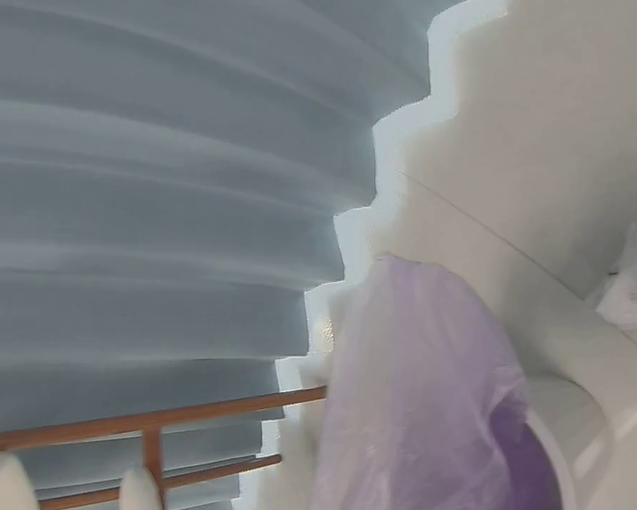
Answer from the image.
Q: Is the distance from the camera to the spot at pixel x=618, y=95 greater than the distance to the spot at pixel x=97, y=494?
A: no
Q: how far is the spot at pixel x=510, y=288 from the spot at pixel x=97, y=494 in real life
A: I'd say 89.3 cm.
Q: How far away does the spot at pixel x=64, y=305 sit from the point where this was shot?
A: Its depth is about 54.9 cm.
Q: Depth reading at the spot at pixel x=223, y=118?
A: The spot at pixel x=223, y=118 sits about 50.5 cm away.
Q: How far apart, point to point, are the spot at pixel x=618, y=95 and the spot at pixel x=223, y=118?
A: Roughly 50.6 cm.
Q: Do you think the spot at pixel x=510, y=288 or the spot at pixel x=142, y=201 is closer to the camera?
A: The spot at pixel x=510, y=288 is nearer.
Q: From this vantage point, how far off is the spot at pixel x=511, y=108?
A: About 49.8 cm from the camera.
